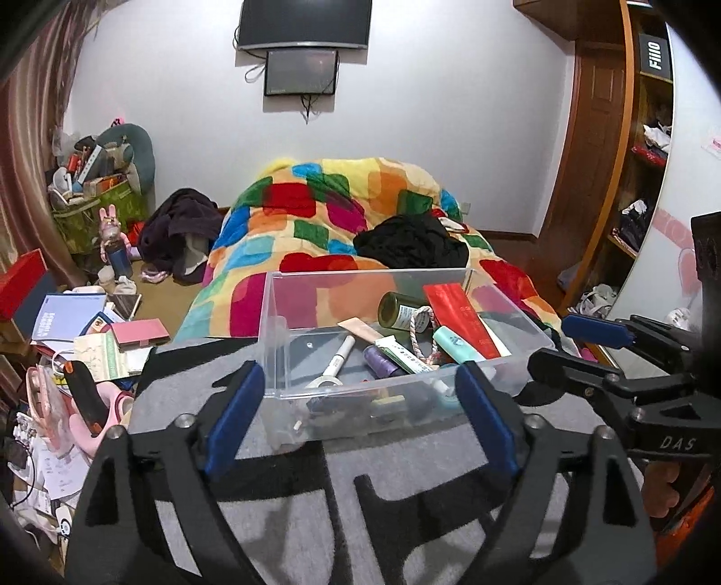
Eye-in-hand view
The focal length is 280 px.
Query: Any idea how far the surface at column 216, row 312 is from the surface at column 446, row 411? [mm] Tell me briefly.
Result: ~387 mm
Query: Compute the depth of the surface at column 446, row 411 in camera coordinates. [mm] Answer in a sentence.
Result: It's roughly 215 mm from the lens.
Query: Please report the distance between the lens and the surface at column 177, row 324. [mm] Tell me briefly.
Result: About 622 mm.
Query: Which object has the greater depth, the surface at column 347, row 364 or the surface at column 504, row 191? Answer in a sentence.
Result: The surface at column 504, row 191 is deeper.
